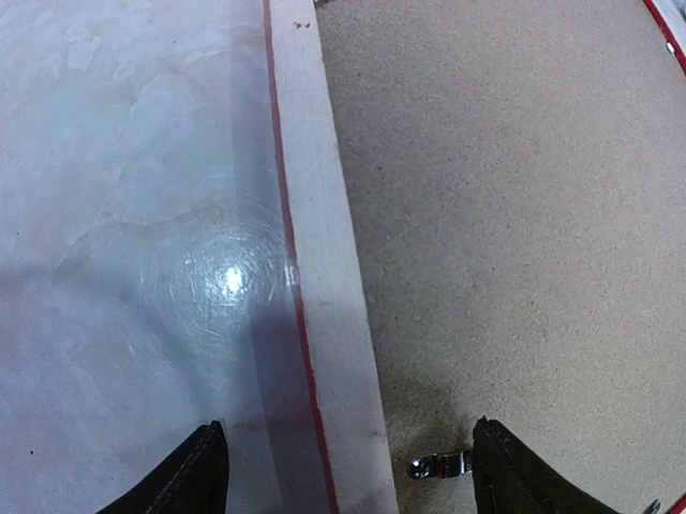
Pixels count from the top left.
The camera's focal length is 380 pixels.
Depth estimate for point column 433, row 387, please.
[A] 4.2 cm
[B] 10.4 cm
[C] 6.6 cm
[B] 10.4 cm
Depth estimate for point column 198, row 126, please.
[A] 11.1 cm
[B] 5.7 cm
[A] 11.1 cm
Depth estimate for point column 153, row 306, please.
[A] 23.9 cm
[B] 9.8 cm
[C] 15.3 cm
[B] 9.8 cm
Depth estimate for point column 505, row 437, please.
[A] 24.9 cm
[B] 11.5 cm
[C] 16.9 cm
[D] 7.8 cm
[D] 7.8 cm
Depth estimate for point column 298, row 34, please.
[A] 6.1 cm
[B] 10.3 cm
[B] 10.3 cm
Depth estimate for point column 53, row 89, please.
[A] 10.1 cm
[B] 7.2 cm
[A] 10.1 cm
